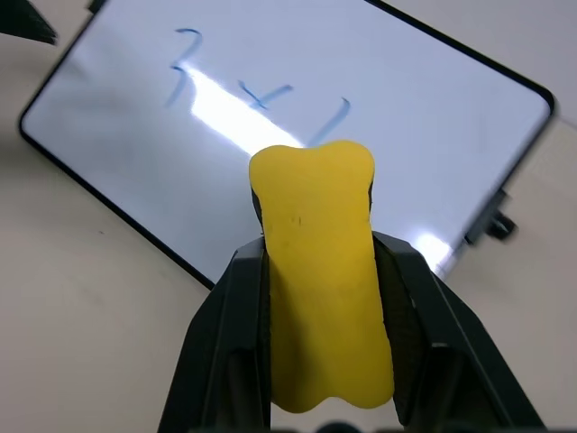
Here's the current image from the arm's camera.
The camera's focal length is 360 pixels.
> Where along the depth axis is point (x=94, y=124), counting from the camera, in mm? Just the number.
231
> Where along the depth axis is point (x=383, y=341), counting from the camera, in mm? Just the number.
79
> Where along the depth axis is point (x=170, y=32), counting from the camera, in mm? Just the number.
230
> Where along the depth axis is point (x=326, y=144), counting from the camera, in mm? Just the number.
97
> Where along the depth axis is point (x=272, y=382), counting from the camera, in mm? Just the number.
80
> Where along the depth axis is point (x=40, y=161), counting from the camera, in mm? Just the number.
263
